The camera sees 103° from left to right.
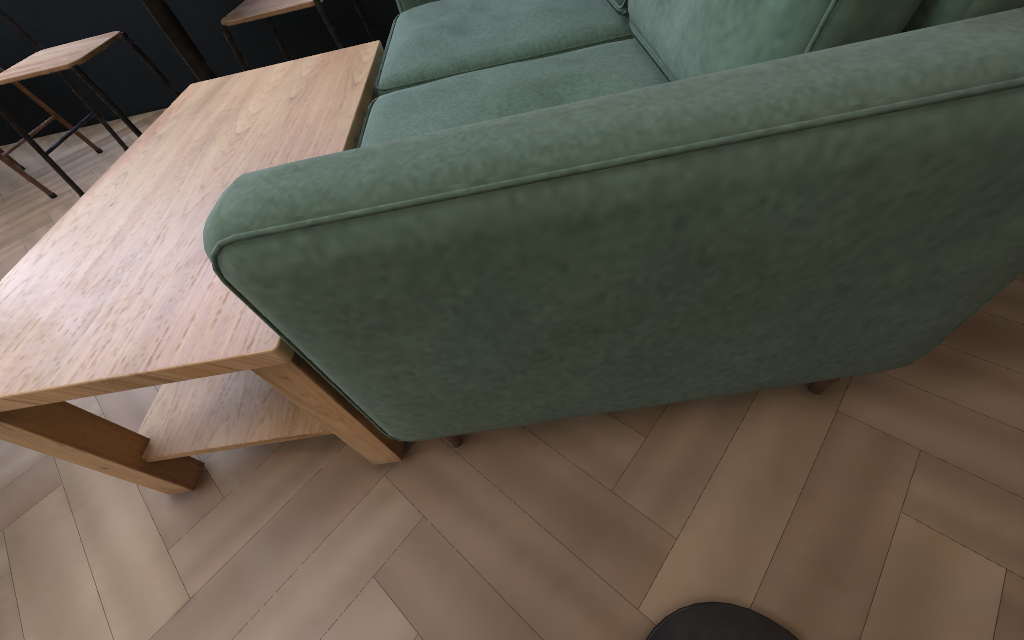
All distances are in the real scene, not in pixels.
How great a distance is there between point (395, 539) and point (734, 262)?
2.291 feet

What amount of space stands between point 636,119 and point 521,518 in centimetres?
64.4

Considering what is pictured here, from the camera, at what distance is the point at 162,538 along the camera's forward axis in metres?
0.799

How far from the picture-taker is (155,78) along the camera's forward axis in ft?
7.344

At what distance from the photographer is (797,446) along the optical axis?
708 millimetres

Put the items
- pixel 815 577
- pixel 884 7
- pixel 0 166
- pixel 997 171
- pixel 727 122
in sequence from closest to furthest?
pixel 727 122 → pixel 997 171 → pixel 884 7 → pixel 815 577 → pixel 0 166

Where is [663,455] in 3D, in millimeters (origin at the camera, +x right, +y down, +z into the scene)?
(273, 244, 736)

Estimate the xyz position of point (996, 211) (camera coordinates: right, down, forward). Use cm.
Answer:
(42.5, -9.5, 35.8)

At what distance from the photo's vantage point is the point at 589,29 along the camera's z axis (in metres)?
0.892

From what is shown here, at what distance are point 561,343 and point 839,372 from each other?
0.426 meters

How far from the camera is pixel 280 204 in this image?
0.332m

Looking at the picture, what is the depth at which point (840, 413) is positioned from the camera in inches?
28.69

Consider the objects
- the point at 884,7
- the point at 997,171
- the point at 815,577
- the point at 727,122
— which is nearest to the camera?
the point at 727,122

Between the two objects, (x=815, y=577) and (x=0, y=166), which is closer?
(x=815, y=577)

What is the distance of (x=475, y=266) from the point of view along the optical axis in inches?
14.04

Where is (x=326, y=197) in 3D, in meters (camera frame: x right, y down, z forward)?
(-0.149, -0.099, 0.329)

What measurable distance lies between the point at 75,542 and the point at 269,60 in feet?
7.752

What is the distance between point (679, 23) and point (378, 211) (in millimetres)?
510

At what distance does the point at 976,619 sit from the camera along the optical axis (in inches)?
21.37

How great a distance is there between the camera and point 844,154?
0.307 meters

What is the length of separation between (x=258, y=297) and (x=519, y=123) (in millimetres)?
278

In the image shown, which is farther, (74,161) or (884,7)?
(74,161)
